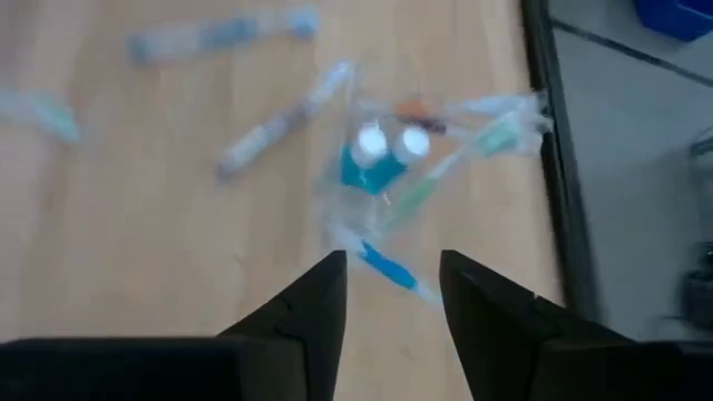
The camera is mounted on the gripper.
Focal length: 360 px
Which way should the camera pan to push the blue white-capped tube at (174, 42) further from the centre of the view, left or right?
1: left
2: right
2
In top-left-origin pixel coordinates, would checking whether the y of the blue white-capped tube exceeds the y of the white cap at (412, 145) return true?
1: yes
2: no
2
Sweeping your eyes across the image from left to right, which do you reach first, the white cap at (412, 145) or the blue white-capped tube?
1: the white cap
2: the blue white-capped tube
2
